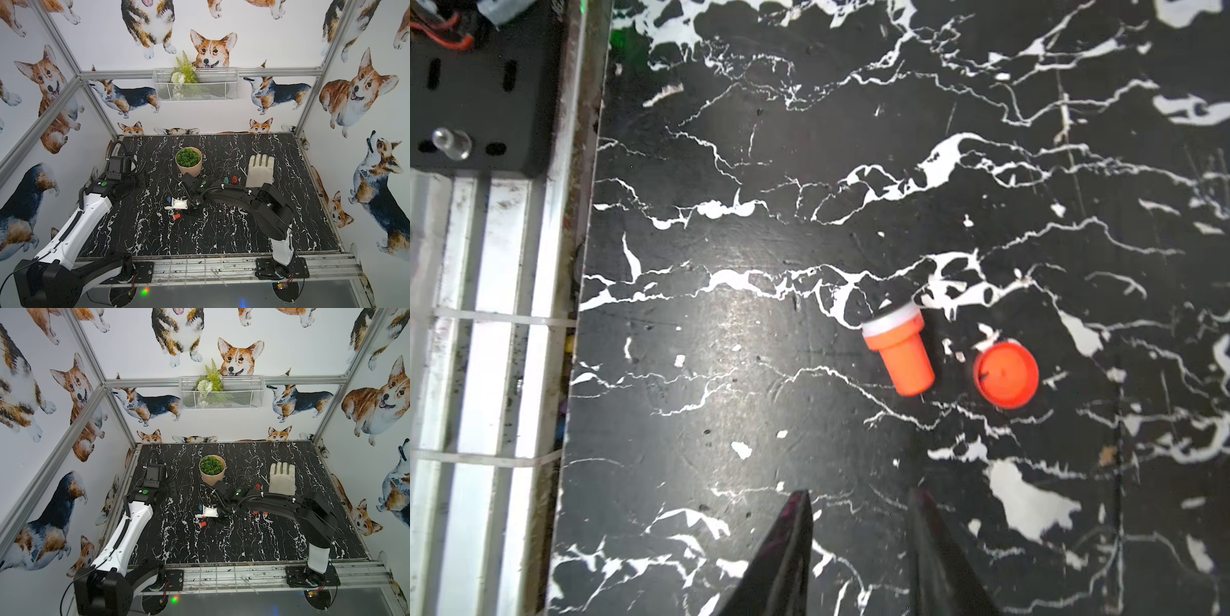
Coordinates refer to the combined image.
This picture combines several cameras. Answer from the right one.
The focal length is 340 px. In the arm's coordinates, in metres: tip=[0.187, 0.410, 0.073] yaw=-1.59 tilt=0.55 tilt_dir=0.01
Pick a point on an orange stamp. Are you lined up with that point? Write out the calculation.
Orange stamp: pixel (898, 353)
Where the gripper would land: (865, 444)
Error right in the picture: about 0.012 m
Error up in the picture: about 0.039 m
Picture right, in the arm's axes = (cos(yaw), sin(yaw)) = (cos(-1.59), sin(-1.59)) = (-0.019, -1.000)
Picture up, in the arm's axes = (-sin(yaw), cos(yaw)) = (1.000, -0.019)
Move = error right * picture right + error up * picture up = 0.012 * (-0.019, -1.000) + 0.039 * (1.000, -0.019) = (0.039, -0.013) m
Goal = tip + move = (0.187, 0.410) + (0.039, -0.013) = (0.226, 0.397) m
Length of the move = sqrt(0.039^2 + (-0.013)^2) = 0.041 m
Lined up (within 0.02 m)? 0.041 >= 0.02, so no
